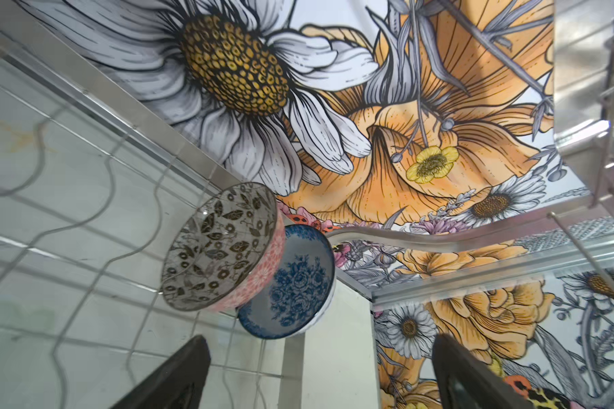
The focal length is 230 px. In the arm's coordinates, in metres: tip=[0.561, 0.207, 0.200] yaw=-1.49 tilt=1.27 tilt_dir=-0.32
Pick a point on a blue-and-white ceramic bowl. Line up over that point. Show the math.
Blue-and-white ceramic bowl: at (278, 314)
Where the gripper would land: (154, 367)
Error right in the image: about 0.100 m
Error up in the image: about 0.051 m
Image right, in the arm's axes = (cos(yaw), sin(yaw)) = (cos(-1.49), sin(-1.49)) = (0.081, -0.997)
Image up, in the arm's axes = (-sin(yaw), cos(yaw)) = (0.997, 0.081)
Move = error right * image right + error up * image up = 0.100 * (0.081, -0.997) + 0.051 * (0.997, 0.081) = (0.059, -0.096) m
New position = tip + move = (0.561, 0.207) + (0.059, -0.096) = (0.620, 0.111) m
Length of the move = sqrt(0.059^2 + (-0.096)^2) = 0.113 m
Lined up before moving (within 0.02 m)? 0.113 >= 0.02, so no
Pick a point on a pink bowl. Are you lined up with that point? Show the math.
Pink bowl: at (262, 273)
Where the gripper would land: (154, 367)
Error right in the image: about 0.019 m
Error up in the image: about 0.054 m
Image right, in the arm's axes = (cos(yaw), sin(yaw)) = (cos(-1.49), sin(-1.49)) = (0.081, -0.997)
Image up, in the arm's axes = (-sin(yaw), cos(yaw)) = (0.997, 0.081)
Move = error right * image right + error up * image up = 0.019 * (0.081, -0.997) + 0.054 * (0.997, 0.081) = (0.055, -0.015) m
New position = tip + move = (0.561, 0.207) + (0.055, -0.015) = (0.616, 0.192) m
Length of the move = sqrt(0.055^2 + (-0.015)^2) = 0.057 m
Lined up (within 0.02 m)? 0.057 >= 0.02, so no
